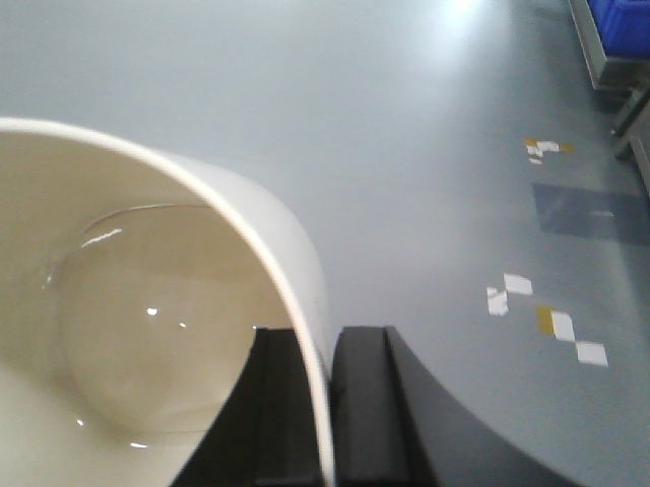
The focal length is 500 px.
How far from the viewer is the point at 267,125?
1.60m

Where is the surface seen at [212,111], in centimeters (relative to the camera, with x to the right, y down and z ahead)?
(-35.9, -37.4, 162.2)

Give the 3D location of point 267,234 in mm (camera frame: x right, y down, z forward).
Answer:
(-12, 2, 107)

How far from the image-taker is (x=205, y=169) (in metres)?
0.12

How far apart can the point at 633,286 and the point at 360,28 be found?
1.33 meters

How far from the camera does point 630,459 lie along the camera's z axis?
102.8 centimetres

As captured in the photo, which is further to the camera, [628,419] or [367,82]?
[367,82]

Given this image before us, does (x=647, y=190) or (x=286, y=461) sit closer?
(x=286, y=461)

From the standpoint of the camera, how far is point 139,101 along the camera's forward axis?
162.7 cm

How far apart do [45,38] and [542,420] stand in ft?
6.45

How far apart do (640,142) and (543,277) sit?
0.60m

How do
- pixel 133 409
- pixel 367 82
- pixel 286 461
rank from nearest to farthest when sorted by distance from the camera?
pixel 286 461, pixel 133 409, pixel 367 82

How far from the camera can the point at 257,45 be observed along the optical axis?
1870mm

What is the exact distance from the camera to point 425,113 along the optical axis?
167.7cm

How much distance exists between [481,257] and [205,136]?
2.893 feet

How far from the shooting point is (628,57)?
5.130ft

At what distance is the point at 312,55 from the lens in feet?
6.08
